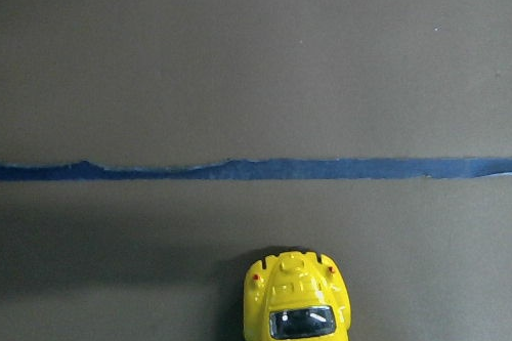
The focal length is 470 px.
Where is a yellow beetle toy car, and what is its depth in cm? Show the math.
Location: (297, 308)
Opposite edges: (244, 312), (350, 312)
Apparent size = 350 - 244 = 106 px
Real size ≈ 4.4 cm
Distance = focal length * real size / apparent size = 470 * 4.4 / 106 = 19.5 cm
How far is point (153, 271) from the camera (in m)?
0.21
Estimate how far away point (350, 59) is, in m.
0.22
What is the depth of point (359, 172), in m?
0.22
